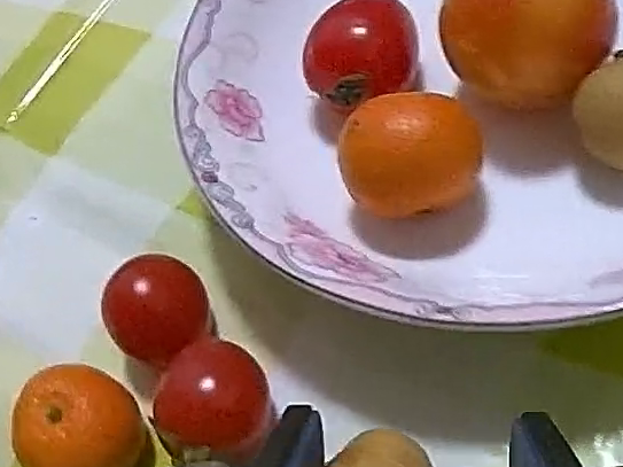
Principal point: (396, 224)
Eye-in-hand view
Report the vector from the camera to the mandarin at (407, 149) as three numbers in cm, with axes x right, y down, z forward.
(-0.2, -1.9, 19.0)
